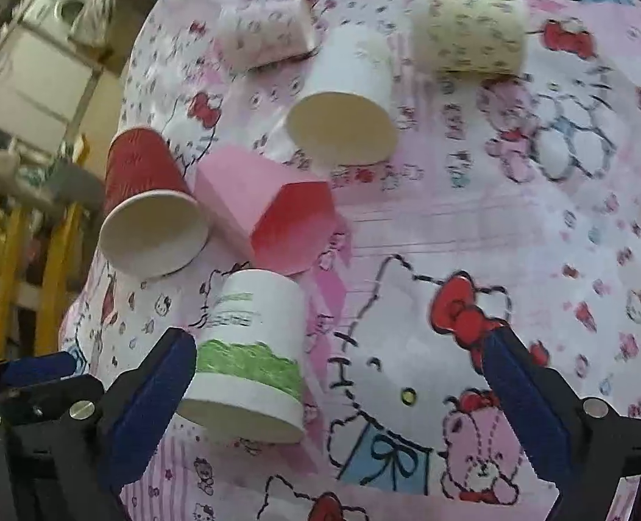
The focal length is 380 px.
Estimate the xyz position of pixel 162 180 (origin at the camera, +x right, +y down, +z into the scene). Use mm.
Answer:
(-117, -56, 254)

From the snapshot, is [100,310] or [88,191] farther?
[88,191]

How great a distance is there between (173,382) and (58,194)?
1.637 metres

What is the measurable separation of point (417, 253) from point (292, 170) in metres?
0.090

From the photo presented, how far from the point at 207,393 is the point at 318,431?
0.258 feet

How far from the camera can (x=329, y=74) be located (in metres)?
0.200

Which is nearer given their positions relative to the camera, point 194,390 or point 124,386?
point 124,386

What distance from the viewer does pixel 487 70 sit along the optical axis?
20.4cm

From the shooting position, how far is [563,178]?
182 millimetres

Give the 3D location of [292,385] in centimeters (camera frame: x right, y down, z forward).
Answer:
(-1.4, 6.0, 17.4)

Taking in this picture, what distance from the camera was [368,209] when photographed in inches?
9.58

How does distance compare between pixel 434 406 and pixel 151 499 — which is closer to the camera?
pixel 434 406

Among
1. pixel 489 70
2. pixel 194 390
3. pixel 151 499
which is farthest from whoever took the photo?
pixel 151 499

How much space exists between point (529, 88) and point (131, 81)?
1.620 feet

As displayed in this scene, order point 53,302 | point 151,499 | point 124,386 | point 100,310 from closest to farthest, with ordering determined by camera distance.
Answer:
point 124,386, point 151,499, point 100,310, point 53,302

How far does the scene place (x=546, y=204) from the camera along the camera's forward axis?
0.607 ft

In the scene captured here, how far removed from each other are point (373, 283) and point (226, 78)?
0.271m

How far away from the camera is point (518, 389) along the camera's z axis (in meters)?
0.084

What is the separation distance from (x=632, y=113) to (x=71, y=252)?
1714 millimetres

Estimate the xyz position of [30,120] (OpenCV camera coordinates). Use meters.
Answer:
(-1.938, -0.858, 1.804)

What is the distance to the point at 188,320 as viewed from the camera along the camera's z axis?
284mm

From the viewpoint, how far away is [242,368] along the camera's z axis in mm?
166

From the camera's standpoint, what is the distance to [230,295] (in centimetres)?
19.9
